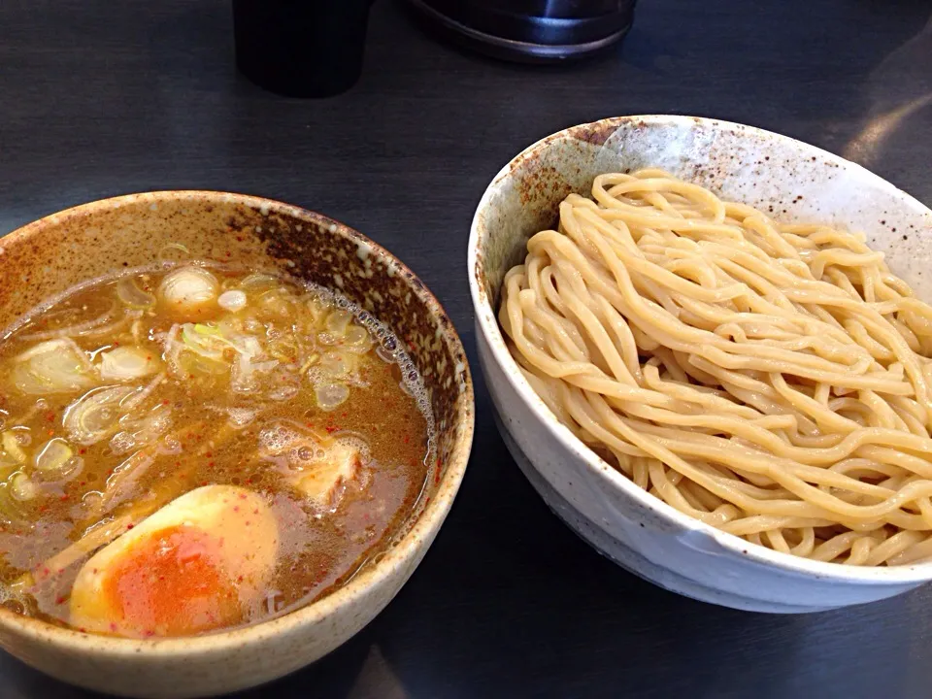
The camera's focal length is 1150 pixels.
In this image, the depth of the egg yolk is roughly 27 cm.
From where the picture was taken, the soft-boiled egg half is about 28 cm away.
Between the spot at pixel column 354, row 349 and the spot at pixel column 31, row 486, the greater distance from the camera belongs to the spot at pixel column 354, row 349.
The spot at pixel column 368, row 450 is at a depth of 31 cm.
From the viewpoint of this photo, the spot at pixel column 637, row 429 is 32 cm away.
